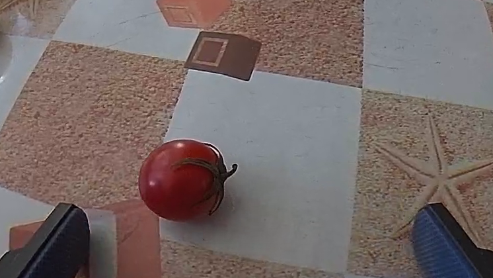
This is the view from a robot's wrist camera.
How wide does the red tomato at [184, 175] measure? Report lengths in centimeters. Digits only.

2.3

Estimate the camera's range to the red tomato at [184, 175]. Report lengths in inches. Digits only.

4.1

